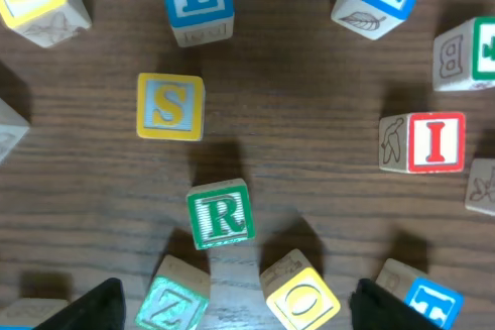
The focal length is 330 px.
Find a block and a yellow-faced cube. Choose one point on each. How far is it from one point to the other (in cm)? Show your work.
Block: pixel (303, 303), depth ≈ 16.7 cm
Yellow-faced cube: pixel (170, 96), depth ≈ 15.3 cm
Gap across the image ≈ 12.1 cm
Depth gap = 16.7 − 15.3 = 1.4 cm
Straight-line distance = √(gap across the image² + depth gap²) = √(12.1² + 1.4²) = 12.2 cm
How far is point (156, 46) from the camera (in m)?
0.179
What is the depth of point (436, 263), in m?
0.200
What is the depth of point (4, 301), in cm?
18.9
